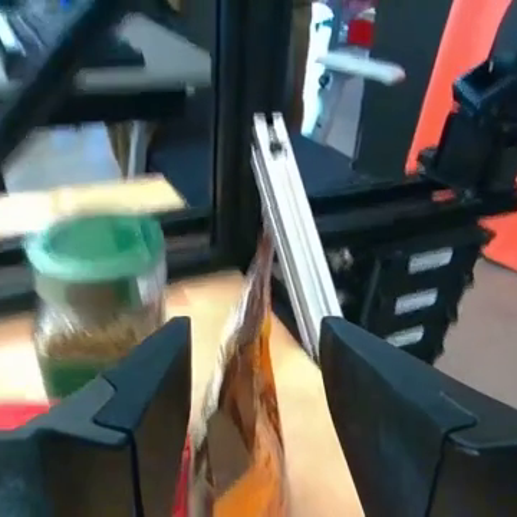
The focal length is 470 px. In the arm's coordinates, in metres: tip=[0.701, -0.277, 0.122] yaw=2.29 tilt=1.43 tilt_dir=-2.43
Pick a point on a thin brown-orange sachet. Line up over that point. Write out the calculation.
Thin brown-orange sachet: pixel (240, 471)
Spot straight below the gripper: (250, 444)
Gap right in the image ≈ -0.002 m
Gap up in the image ≈ 0.001 m
Image right, in the arm's axes = (cos(yaw), sin(yaw)) = (cos(2.29), sin(2.29)) = (-0.659, 0.752)
Image up, in the arm's axes = (-sin(yaw), cos(yaw)) = (-0.752, -0.659)
Move = gap right × image right + gap up × image up = -0.002 × (-0.659, 0.752) + 0.001 × (-0.752, -0.659) = (0.001, -0.002) m
New position = tip + move = (0.701, -0.277) + (0.001, -0.002) = (0.702, -0.279) m
Distance to move = √(0.001² + (-0.002)²) = 0.002 m
Lined up already (within 0.02 m)? 0.002 < 0.02, so yes
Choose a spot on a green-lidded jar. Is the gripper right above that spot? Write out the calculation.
Green-lidded jar: pixel (96, 256)
Spot straight below the gripper: (250, 444)
Gap right in the image ≈ -0.047 m
Gap up in the image ≈ 0.044 m
Image right, in the arm's axes = (cos(yaw), sin(yaw)) = (cos(2.29), sin(2.29)) = (-0.659, 0.752)
Image up, in the arm's axes = (-sin(yaw), cos(yaw)) = (-0.752, -0.659)
Move = gap right × image right + gap up × image up = -0.047 × (-0.659, 0.752) + 0.044 × (-0.752, -0.659) = (-0.002, -0.064) m
New position = tip + move = (0.701, -0.277) + (-0.002, -0.064) = (0.699, -0.341) m
Distance to move = √((-0.002)² + (-0.064)²) = 0.064 m
Lined up (within 0.02 m)? 0.064 ≥ 0.02, so no
